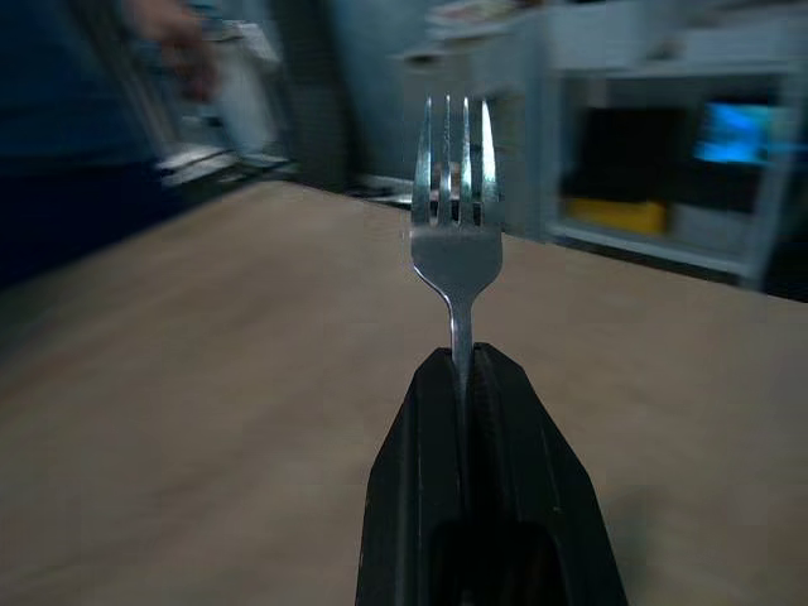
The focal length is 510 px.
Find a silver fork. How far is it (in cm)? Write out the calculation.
Pixel: (456, 253)
Edge pixels: (414, 266), (500, 262)
Size in the image = √((500 − 414)² + (266 − 262)²) = 86 px
Real size ≈ 2.0 cm
Depth = focal length × real size ÷ size in the image = 510 × 2.0 ÷ 86 = 11.9 cm
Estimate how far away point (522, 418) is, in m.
0.078
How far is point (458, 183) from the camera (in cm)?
13.4
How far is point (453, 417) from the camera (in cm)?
7.8
